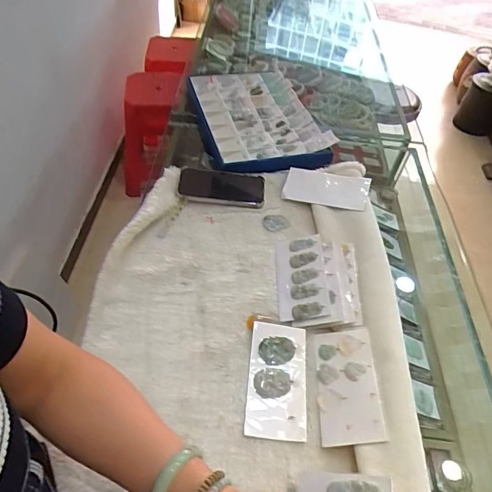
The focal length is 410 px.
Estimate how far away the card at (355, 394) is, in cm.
54.7
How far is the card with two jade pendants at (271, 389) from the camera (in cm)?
55.8
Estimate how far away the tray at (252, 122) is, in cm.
92.8
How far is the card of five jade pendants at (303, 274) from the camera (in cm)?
65.6
